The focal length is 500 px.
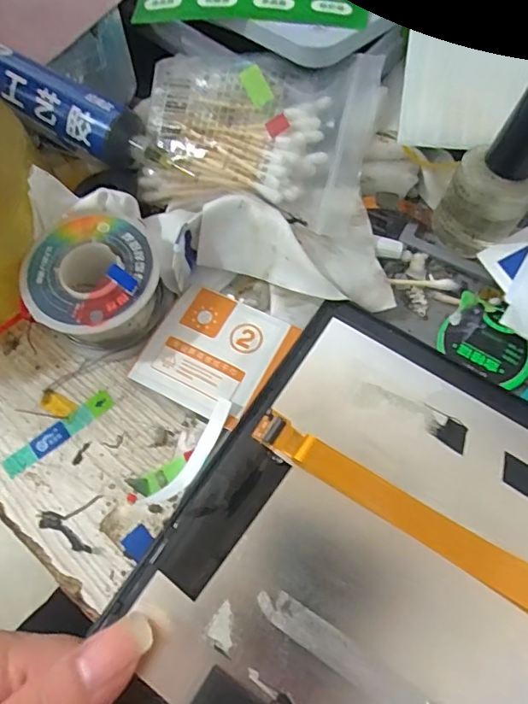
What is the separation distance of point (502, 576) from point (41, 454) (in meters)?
0.172

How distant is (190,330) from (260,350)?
31mm

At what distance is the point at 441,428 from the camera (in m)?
0.182

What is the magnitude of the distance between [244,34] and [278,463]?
177mm

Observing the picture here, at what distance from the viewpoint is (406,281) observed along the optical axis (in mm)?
217

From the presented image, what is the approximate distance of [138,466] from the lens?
19.8cm

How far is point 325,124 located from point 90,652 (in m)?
0.210

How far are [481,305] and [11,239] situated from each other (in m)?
0.191

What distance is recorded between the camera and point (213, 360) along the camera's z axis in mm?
205

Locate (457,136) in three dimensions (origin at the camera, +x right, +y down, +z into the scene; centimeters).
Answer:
(8.0, -8.9, 20.9)

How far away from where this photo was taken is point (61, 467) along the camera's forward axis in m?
0.198

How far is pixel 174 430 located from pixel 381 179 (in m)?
0.141

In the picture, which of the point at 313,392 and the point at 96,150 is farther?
the point at 96,150

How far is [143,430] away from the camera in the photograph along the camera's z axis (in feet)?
0.667

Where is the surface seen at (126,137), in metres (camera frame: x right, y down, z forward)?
(-0.059, -0.092, 0.214)

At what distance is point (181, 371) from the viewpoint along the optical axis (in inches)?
8.05

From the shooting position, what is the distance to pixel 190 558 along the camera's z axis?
16.8 centimetres

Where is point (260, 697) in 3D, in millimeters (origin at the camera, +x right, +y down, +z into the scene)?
(-1, 106, 154)

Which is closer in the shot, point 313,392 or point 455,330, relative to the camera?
point 313,392

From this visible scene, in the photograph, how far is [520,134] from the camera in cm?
17.9
